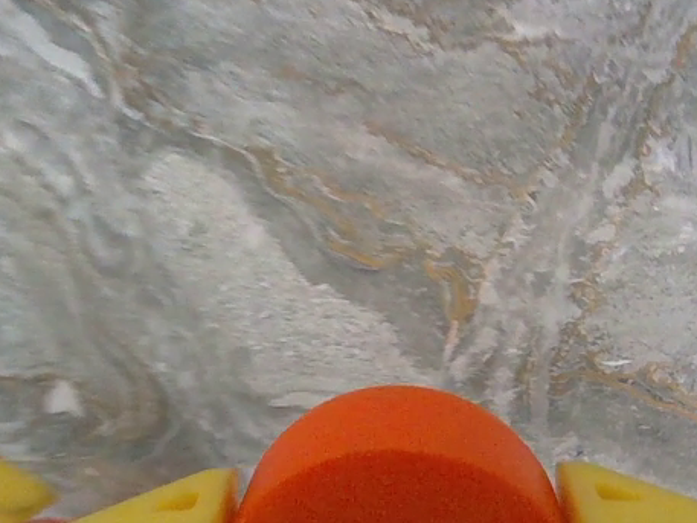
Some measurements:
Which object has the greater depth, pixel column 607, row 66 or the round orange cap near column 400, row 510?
pixel column 607, row 66
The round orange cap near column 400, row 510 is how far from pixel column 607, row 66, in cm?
21.1
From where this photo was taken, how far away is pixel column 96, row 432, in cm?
29.1
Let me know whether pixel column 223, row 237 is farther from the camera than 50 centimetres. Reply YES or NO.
NO
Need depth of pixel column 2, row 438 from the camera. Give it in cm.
30.8
